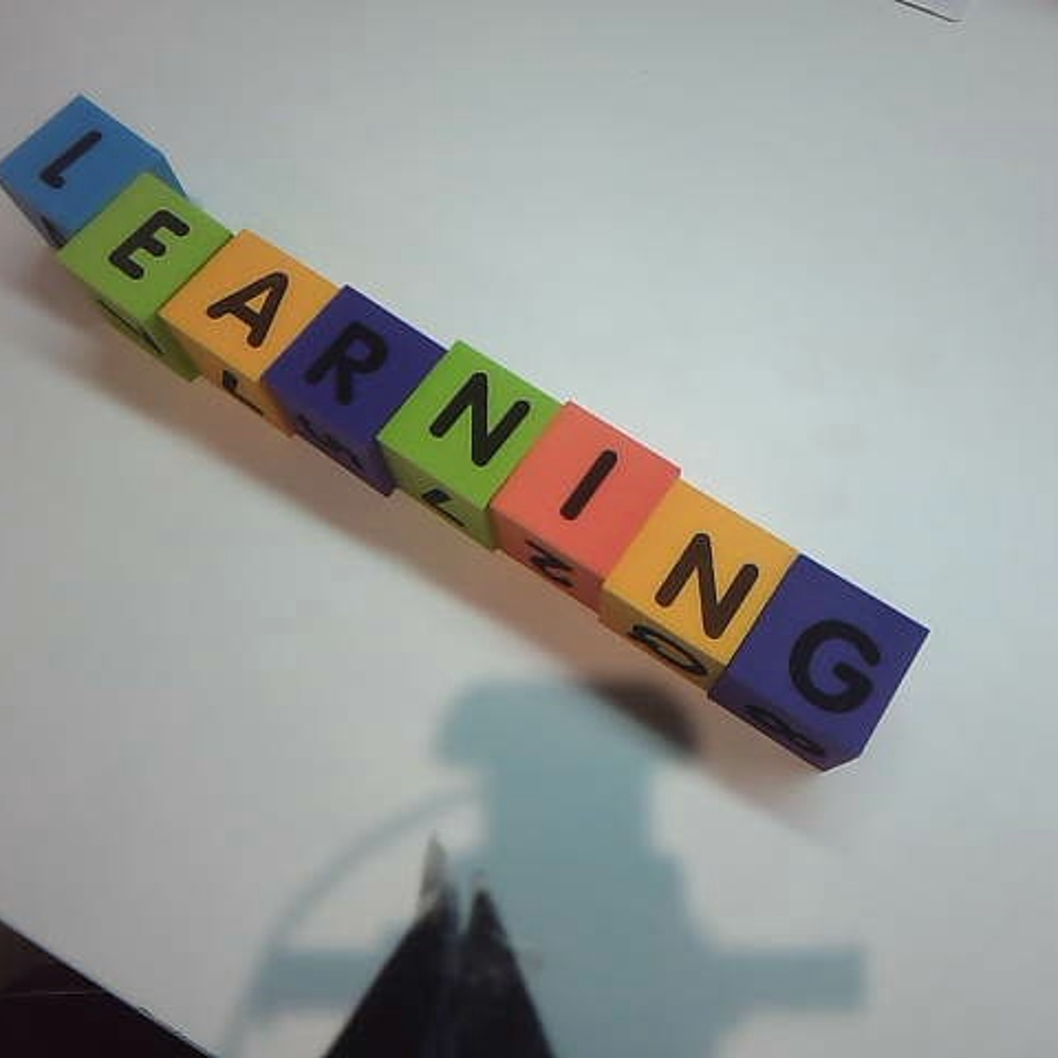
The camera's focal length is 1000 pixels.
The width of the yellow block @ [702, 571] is 49 mm.
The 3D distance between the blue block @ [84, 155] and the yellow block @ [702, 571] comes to 300 mm.
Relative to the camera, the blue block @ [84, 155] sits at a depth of 410 mm.
